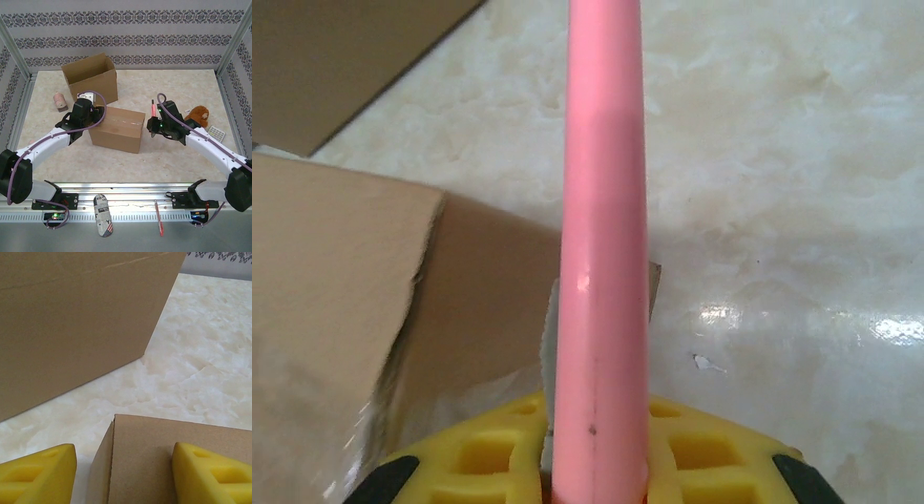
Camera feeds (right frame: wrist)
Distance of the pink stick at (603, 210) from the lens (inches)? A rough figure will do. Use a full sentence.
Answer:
The z-distance from the camera to the pink stick at (603, 210) is 2 inches.
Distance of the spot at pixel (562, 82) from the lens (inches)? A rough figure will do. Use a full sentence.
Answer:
The z-distance from the camera to the spot at pixel (562, 82) is 11 inches.
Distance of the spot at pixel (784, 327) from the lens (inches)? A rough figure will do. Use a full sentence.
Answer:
The z-distance from the camera to the spot at pixel (784, 327) is 8 inches.
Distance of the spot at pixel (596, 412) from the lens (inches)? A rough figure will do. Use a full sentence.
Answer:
The z-distance from the camera to the spot at pixel (596, 412) is 2 inches.
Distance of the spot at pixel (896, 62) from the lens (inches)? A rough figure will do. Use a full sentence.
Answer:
The z-distance from the camera to the spot at pixel (896, 62) is 8 inches.
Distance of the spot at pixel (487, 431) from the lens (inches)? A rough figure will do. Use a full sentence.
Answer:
The z-distance from the camera to the spot at pixel (487, 431) is 3 inches.
